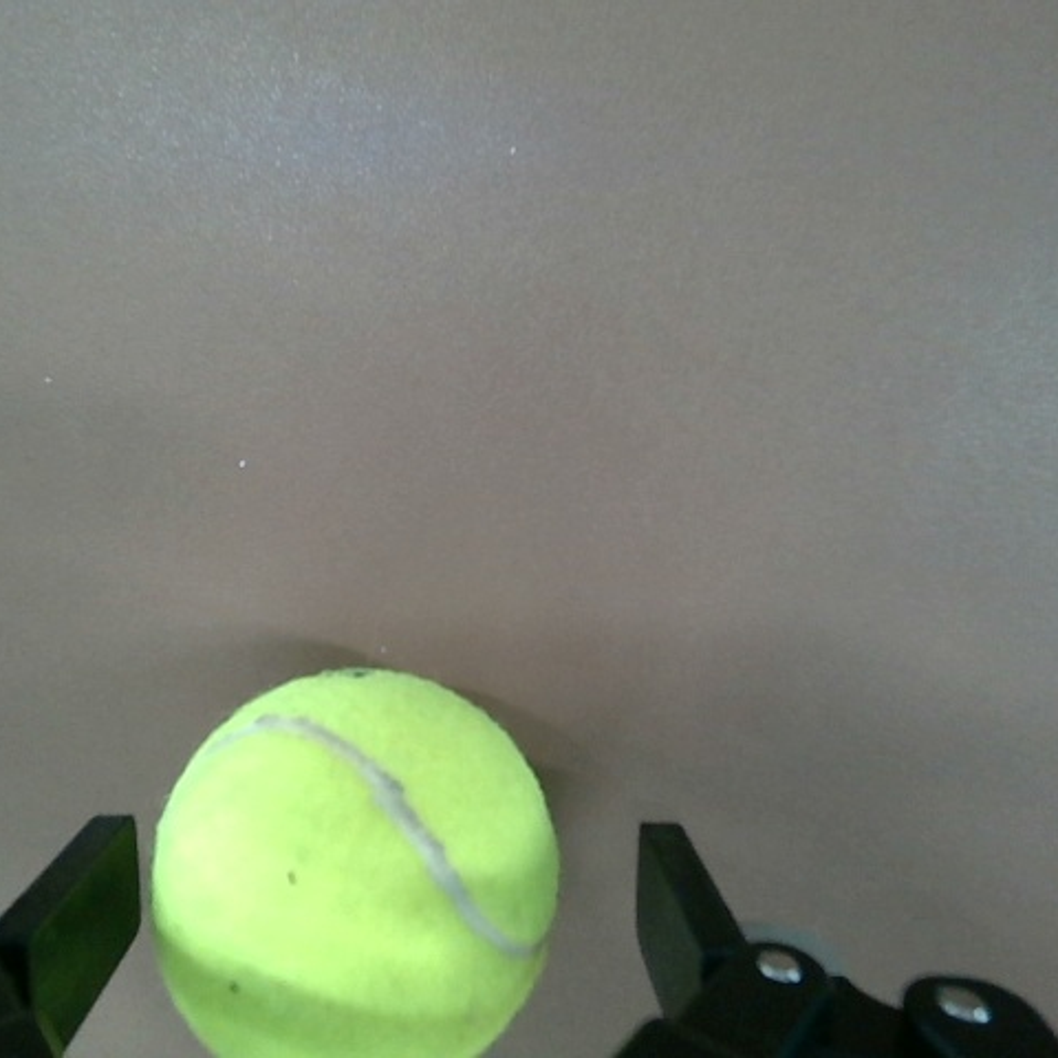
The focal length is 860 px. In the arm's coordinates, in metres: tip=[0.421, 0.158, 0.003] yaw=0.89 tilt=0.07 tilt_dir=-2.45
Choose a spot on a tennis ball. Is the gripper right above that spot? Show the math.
Tennis ball: pixel (355, 865)
Spot straight below the gripper: (394, 842)
Offset right in the picture ≈ 0.000 m
Offset up in the picture ≈ 0.016 m, after correcting for the viewing angle (in raw pixels, the point is below the landing spot)
Picture right, in the arm's axes = (cos(yaw), sin(yaw)) = (cos(0.89), sin(0.89)) = (0.629, 0.777)
Picture up, in the arm's axes = (-sin(yaw), cos(yaw)) = (-0.777, 0.629)
Move = offset right * picture right + offset up * picture up = 0.000 * (0.629, 0.777) + 0.016 * (-0.777, 0.629) = (-0.012, 0.010) m
Goal = tip + move = (0.421, 0.158) + (-0.012, 0.010) = (0.409, 0.168) m
Length of the move = sqrt((-0.012)^2 + 0.010^2) = 0.016 m
Lined up (within 0.02 m)? 0.016 < 0.02, so yes
